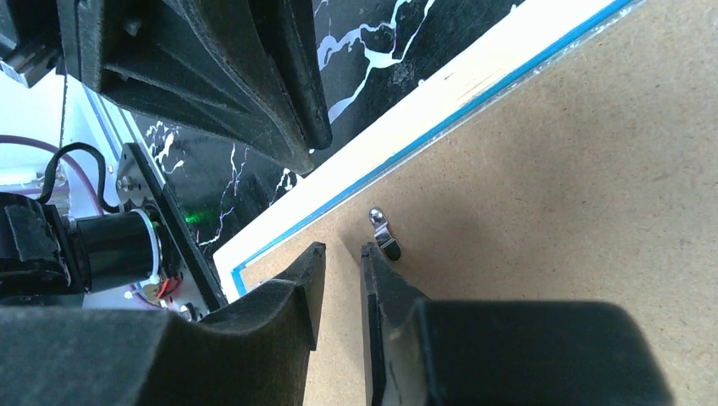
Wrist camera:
depth of the point at 428,118 (centimeters): 12.5
the point at 570,60 or the point at 475,26 farther away: point at 475,26
the point at 220,214 depth value (centimeters): 25.9
camera range to the point at 510,271 (centimeters): 11.8
the point at 78,58 depth from viewpoint (centimeters): 10.6
distance from camera to the point at 30,74 (centimeters): 10.3
